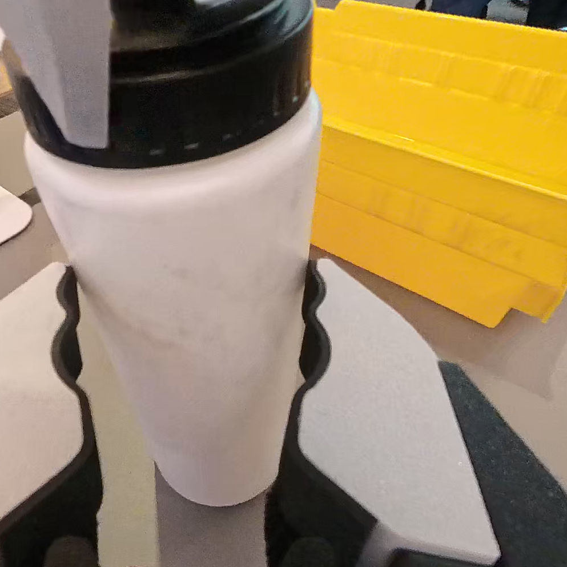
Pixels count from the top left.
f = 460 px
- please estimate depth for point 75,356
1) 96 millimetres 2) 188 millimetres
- 1
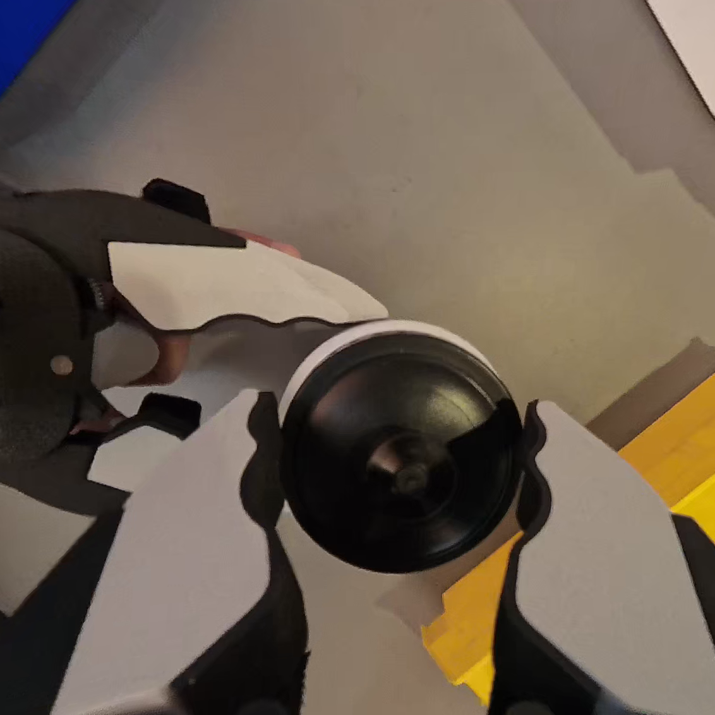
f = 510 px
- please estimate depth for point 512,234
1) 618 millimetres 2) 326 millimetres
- 2
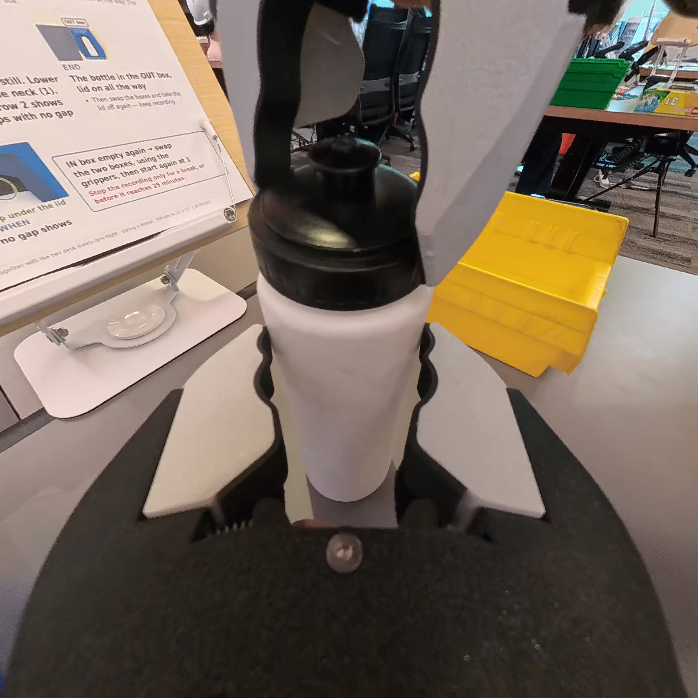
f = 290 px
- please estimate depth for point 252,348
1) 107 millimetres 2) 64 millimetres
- 1
